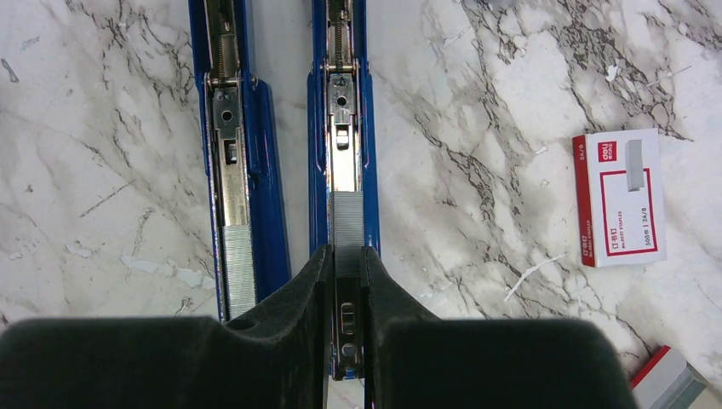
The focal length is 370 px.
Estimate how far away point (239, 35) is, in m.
0.16
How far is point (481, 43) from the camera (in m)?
0.19
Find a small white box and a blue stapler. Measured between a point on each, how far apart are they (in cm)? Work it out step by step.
Small white box: pixel (620, 198), depth: about 18.6 cm
Blue stapler: pixel (340, 111), depth: about 15.9 cm
Gap across the image: about 14.5 cm
Depth gap = 18.6 - 15.9 = 2.7 cm
Distance = sqrt(gap across the image^2 + depth gap^2) = sqrt(14.5^2 + 2.7^2) = 14.7 cm
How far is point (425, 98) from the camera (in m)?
0.19
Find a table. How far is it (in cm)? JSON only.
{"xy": [477, 128], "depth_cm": 19.1}
